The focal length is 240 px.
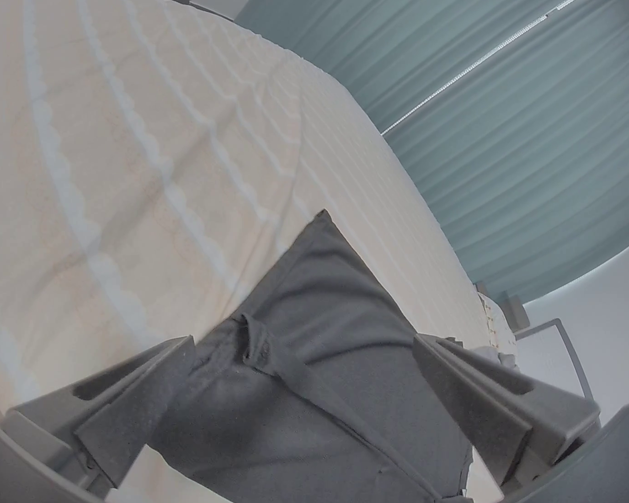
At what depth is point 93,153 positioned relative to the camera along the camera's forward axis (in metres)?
0.12

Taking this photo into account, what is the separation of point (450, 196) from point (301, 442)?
5.547ft

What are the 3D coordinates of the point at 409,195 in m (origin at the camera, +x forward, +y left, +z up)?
(0.884, -0.378, 0.215)

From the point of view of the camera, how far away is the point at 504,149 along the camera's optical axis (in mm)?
1180

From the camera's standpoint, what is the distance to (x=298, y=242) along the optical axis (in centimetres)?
25.9

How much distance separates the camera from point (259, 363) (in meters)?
0.16

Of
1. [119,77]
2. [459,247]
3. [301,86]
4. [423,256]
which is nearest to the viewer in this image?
[119,77]

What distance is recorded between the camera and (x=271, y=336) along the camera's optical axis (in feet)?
0.57

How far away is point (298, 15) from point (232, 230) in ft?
6.85

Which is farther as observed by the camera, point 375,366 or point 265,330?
point 375,366

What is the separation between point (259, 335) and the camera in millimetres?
164

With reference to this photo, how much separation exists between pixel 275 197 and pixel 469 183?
1.59m

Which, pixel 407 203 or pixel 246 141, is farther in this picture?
pixel 407 203

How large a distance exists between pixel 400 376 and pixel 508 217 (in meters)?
1.67

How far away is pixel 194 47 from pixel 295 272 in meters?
0.38

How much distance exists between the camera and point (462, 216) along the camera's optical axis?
1.49 meters

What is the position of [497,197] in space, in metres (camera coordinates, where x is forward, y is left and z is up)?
(1.337, -1.235, 0.330)

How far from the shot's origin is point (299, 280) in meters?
0.23

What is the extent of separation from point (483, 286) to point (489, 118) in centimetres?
123.6

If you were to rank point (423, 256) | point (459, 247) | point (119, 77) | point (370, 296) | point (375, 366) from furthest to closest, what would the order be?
point (459, 247)
point (423, 256)
point (370, 296)
point (375, 366)
point (119, 77)

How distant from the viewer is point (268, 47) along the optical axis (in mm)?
500

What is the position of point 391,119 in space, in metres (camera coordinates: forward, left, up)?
(1.398, -0.523, 0.869)
